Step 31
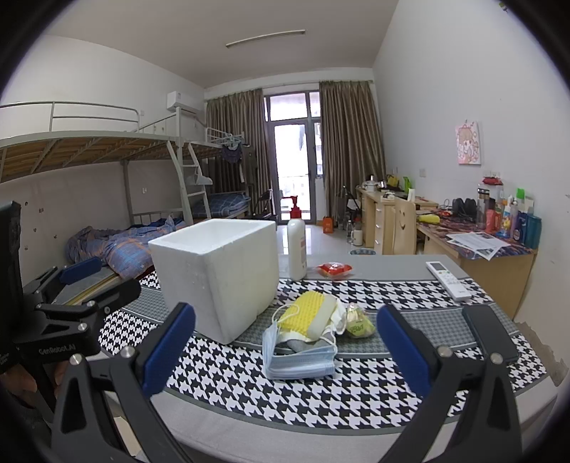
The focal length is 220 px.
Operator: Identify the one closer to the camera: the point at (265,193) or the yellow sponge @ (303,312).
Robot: Looks like the yellow sponge @ (303,312).
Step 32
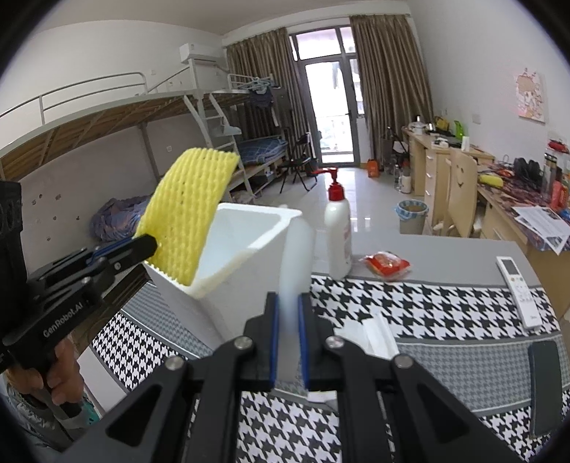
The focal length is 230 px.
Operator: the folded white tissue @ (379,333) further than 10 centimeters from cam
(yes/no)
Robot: yes
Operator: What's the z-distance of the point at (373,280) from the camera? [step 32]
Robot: About 37.8 centimeters.
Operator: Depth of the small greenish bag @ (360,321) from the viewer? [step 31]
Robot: It's roughly 30.0 centimeters from the lens.
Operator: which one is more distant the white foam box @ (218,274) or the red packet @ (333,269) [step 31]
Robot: I think the red packet.
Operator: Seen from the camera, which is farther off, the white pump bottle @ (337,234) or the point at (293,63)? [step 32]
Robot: Probably the point at (293,63).
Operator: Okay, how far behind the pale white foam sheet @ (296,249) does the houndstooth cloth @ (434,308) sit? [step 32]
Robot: Roughly 15.2 centimeters.
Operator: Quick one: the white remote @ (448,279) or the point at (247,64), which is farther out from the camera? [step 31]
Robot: That would be the point at (247,64).
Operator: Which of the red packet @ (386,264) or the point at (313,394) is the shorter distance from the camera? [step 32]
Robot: The point at (313,394).
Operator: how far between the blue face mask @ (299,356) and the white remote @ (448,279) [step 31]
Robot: Around 40.2 centimeters.
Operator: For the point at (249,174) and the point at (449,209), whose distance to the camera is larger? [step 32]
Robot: The point at (249,174), by depth.
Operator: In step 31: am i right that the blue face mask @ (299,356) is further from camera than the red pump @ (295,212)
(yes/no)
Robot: no
